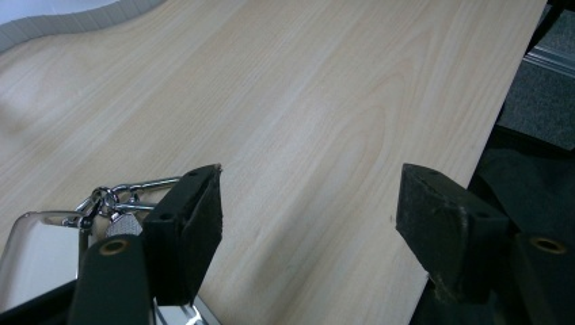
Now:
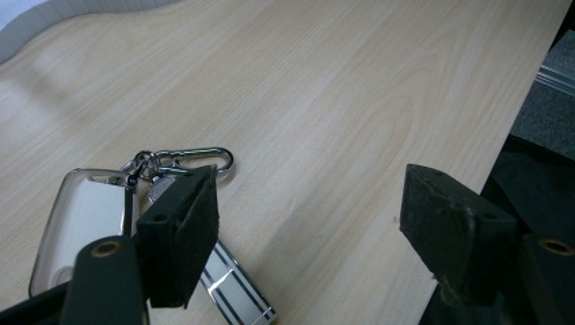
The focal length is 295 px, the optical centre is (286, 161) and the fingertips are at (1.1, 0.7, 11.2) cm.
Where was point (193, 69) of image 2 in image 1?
[153, 91]
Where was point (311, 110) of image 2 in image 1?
[278, 128]
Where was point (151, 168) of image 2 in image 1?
[108, 206]
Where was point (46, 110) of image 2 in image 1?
[0, 145]
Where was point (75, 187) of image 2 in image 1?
[27, 232]
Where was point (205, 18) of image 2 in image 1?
[165, 34]
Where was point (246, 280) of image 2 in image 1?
out of view
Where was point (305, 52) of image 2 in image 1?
[271, 64]
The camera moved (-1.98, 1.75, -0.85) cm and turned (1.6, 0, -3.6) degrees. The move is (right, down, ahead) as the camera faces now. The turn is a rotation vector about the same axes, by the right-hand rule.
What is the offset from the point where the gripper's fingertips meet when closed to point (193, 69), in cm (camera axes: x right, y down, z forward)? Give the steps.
In image 1: (153, 91)
Lens distortion: small
With the camera's turn undone = (153, 91) rotated by (-1.6, 0, 3.6) degrees = (158, 92)
Disparity in x = 158 - 193 = -35 px
Pixels from centre = 158 - 286 = -128 px
Depth = (focal length * move right - pixels from centre * move ahead) / disparity = (295 * (-1.98) - (-128) * (-0.85)) / (-35) = (-584.1 - 108.8) / (-35) = -692.9 / (-35) = 19.8 cm
Right of the camera = (x - centre x) * depth / focal length = (193 - 286) * 19.8 / 295 = -6.2 cm
Down from the camera = (y - centre y) * depth / focal length = (69 - 161) * 19.8 / 295 = -6.2 cm
Offset = (right, down, depth) - fingertips = (-6.2, -6.2, 19.8) - (1.1, 0.7, 11.2) = (-7.3, -6.9, 8.6) cm
Would the fingertips close on that exact spot? no
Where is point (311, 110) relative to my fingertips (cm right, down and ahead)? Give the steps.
In image 1: (278, 128)
Lens distortion: small
With the camera's turn undone = (278, 128) rotated by (-1.6, 0, 3.6) degrees = (280, 136)
Disparity in x = 280 - 311 = -31 px
Pixels from centre = 280 - 286 = -6 px
Depth = (focal length * move right - pixels from centre * move ahead) / disparity = (295 * (-1.98) - (-6) * (-0.85)) / (-31) = (-584.1 - 5.1) / (-31) = -589.2 / (-31) = 19.0 cm
Right of the camera = (x - centre x) * depth / focal length = (311 - 286) * 19.0 / 295 = 1.6 cm
Down from the camera = (y - centre y) * depth / focal length = (110 - 161) * 19.0 / 295 = -3.3 cm
Offset = (right, down, depth) - fingertips = (1.6, -3.3, 19.0) - (1.1, 0.7, 11.2) = (0.5, -4.0, 7.8) cm
Would the fingertips close on that exact spot? no
